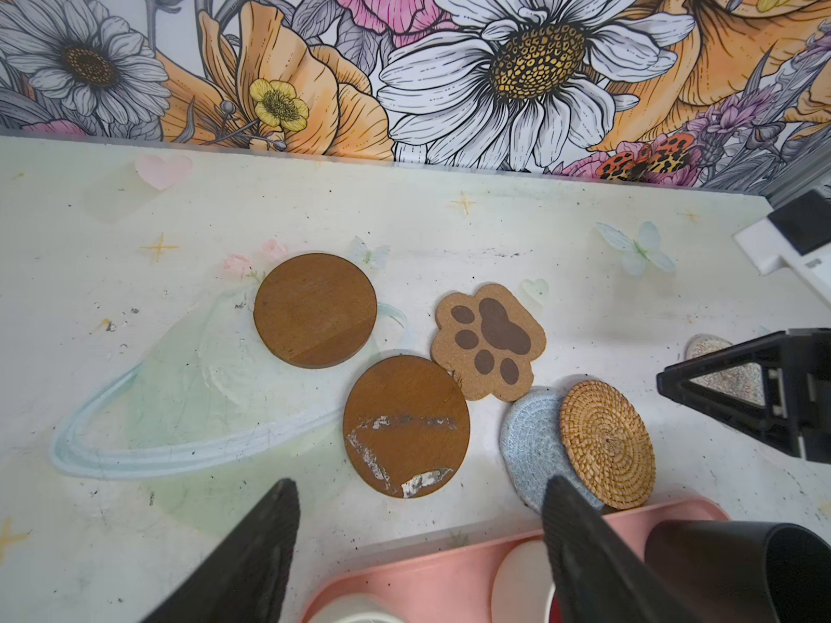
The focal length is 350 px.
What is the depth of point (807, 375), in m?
0.20
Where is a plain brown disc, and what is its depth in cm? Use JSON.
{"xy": [316, 299], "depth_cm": 32.9}
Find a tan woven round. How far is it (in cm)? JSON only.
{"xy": [603, 431], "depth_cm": 33.6}
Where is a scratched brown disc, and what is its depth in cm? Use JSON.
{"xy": [406, 420], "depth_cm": 29.7}
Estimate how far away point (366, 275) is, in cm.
36.7
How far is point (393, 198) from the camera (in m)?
0.42
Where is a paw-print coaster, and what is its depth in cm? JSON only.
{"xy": [489, 340], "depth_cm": 35.7}
